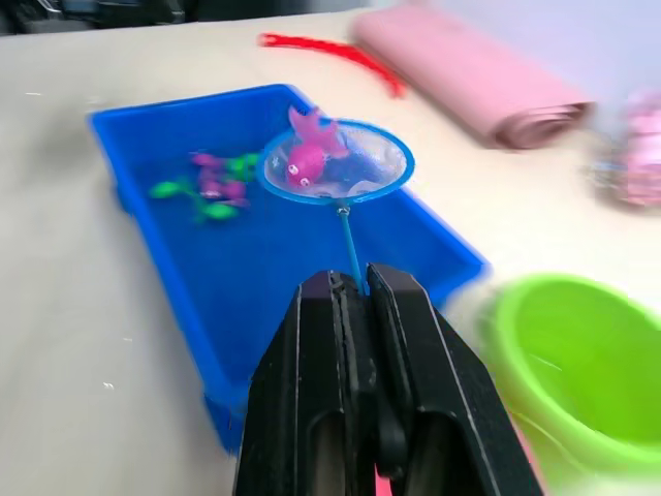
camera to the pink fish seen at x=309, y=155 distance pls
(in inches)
roughly 7.6in
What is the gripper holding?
The gripper is holding the handle of a small net.
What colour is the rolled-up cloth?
The rolled-up cloth is pink.
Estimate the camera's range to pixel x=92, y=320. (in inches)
roughly 11.3in
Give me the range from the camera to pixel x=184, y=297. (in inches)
roughly 9.1in
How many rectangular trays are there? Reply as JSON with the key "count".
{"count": 1}
